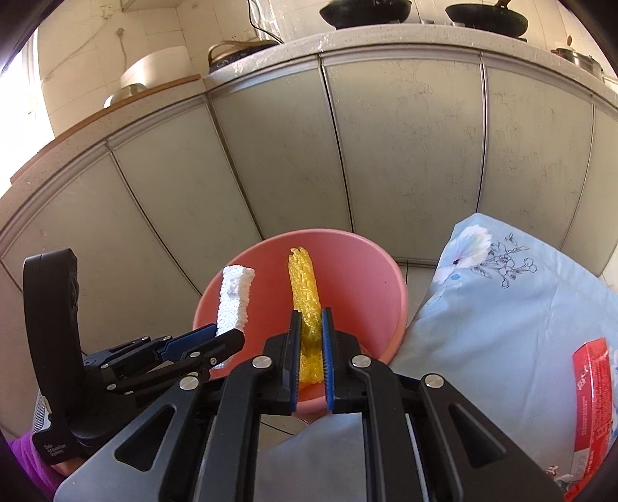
Depth to the pink plastic bucket at column 359, row 263, please. [cm] 28.6
the camera and the white styrofoam block at column 233, row 297 more than 40cm apart? No.
How much larger is the depth of the light blue flowered cloth at column 502, row 309 than that of the spot at pixel column 302, row 301? [cm] 3.4
Depth-wise, which is further back, the spot at pixel column 407, row 125 or the spot at pixel column 350, row 226? spot at pixel column 350, row 226
What is the Euclidean distance between the pink plastic bucket at column 359, row 263 and the spot at pixel column 407, row 125? [cm] 42.6
